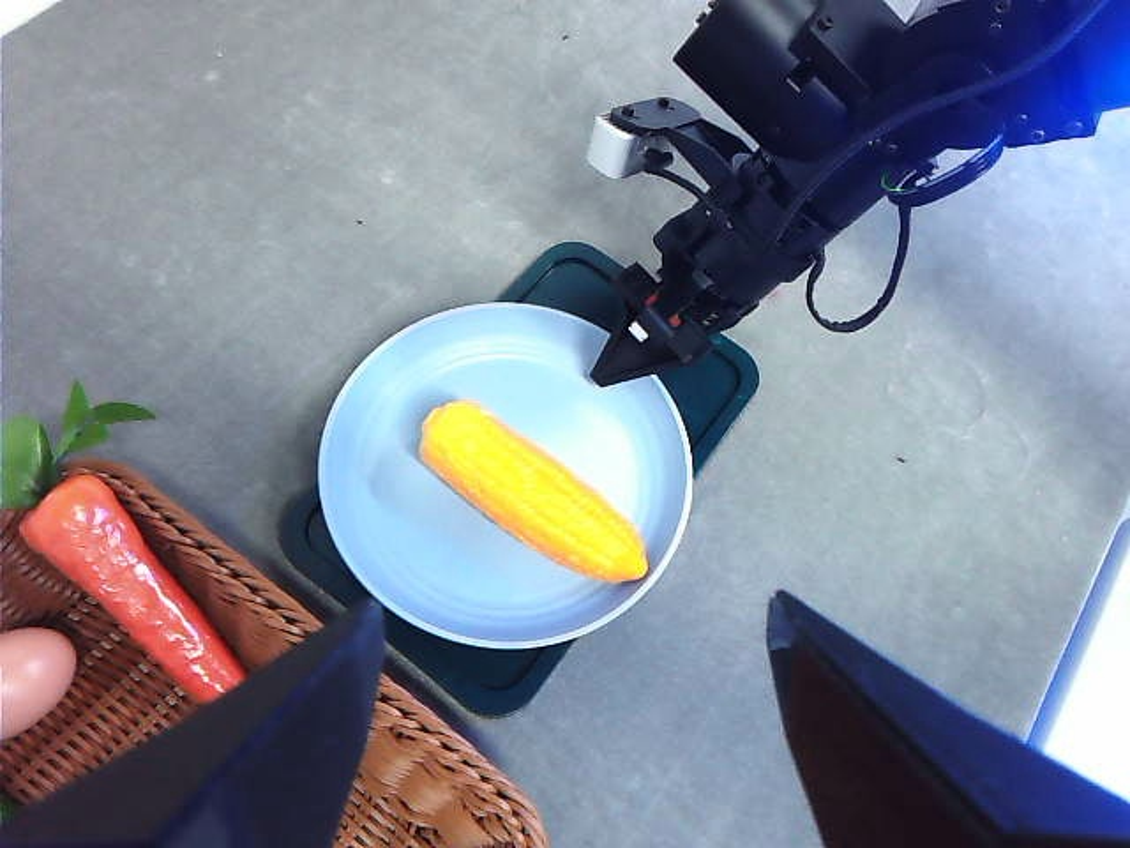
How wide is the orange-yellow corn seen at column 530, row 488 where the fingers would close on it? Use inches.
Roughly 1.8 in.
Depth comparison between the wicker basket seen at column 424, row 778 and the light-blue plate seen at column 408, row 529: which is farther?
The light-blue plate, by depth.
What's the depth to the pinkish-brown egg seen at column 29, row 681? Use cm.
35.5 cm from the camera.
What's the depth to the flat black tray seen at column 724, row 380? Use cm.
I'd estimate 50.1 cm.
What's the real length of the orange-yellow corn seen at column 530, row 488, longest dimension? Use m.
Looks like 0.139 m.
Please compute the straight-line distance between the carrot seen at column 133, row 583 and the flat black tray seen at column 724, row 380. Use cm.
Roughly 33.7 cm in a straight line.
